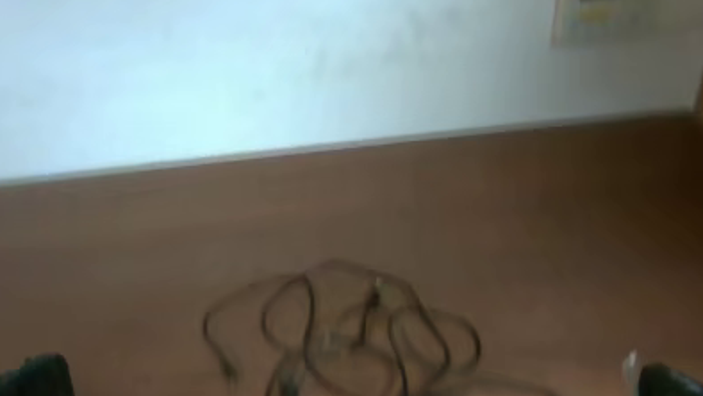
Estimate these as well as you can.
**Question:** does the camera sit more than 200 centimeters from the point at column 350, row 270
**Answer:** No.

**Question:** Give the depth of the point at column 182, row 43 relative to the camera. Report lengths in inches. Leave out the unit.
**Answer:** 29.5

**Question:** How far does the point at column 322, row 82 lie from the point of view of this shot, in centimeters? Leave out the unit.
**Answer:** 80.2

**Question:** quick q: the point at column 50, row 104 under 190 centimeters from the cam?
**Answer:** Yes.

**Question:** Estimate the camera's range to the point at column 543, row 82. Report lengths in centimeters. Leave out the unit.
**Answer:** 82.8

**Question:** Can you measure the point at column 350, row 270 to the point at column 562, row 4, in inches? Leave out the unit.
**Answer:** 17.7

